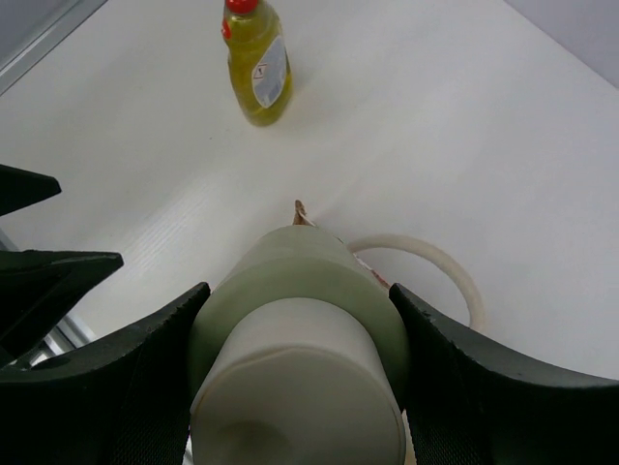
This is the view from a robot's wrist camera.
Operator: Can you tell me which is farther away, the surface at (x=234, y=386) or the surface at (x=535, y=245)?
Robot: the surface at (x=535, y=245)
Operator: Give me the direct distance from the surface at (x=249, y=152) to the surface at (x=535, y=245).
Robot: about 384 mm
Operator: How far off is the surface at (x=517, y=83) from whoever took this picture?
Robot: about 505 mm
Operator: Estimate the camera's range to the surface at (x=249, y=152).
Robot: about 499 mm
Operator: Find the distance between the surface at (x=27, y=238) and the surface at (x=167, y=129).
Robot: about 232 mm
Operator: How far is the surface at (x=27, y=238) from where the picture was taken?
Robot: about 490 mm
